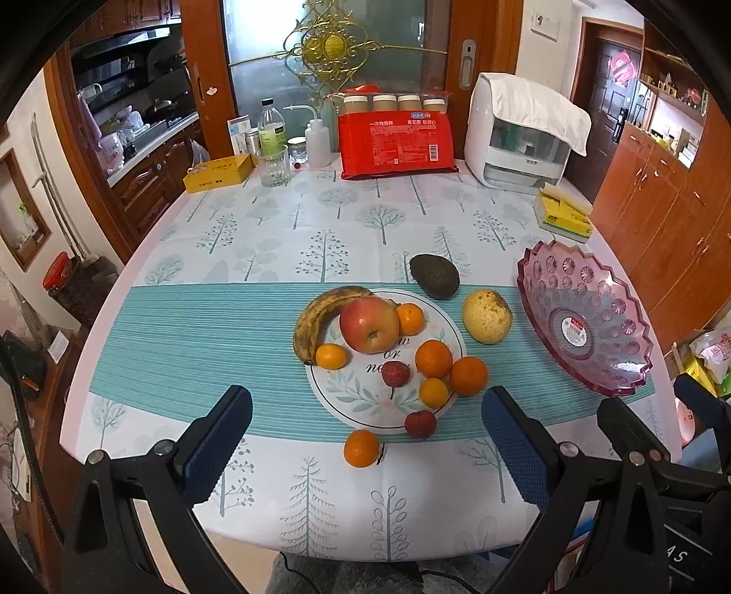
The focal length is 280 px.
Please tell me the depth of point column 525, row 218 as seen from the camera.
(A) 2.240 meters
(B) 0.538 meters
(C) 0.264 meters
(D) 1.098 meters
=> B
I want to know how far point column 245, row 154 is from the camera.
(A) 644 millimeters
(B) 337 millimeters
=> A
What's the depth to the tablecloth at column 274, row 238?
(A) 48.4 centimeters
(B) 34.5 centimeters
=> A
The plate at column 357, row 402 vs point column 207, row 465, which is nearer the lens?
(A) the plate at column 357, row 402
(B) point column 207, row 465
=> B
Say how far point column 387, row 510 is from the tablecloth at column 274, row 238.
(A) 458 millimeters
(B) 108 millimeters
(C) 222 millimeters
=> A
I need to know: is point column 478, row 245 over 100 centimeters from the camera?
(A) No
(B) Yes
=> A
